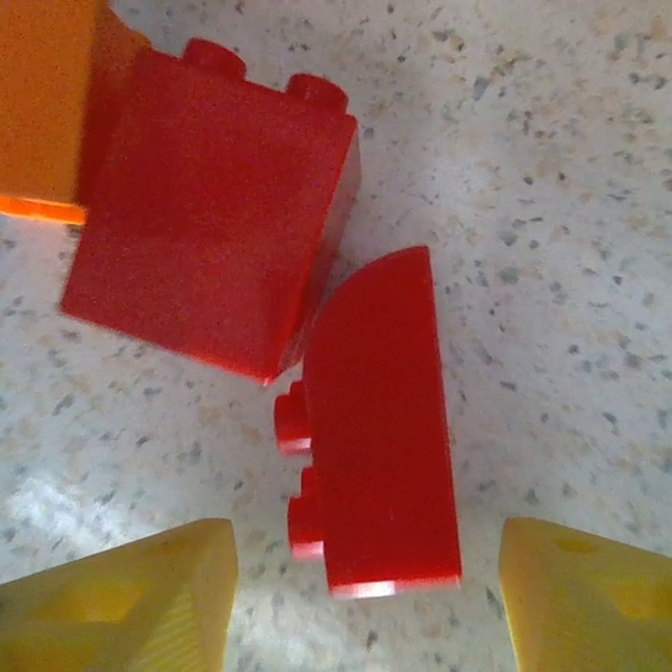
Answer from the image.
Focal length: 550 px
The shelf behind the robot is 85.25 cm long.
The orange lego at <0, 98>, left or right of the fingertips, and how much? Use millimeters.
50 mm left

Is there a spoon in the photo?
No, there isn't.

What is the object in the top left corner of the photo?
An orange toy block.

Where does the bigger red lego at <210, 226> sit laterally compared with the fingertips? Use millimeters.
21 mm left

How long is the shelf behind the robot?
The shelf behind the robot is 85.25 cm long.

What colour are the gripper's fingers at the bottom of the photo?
The gripper's fingers are yellow.

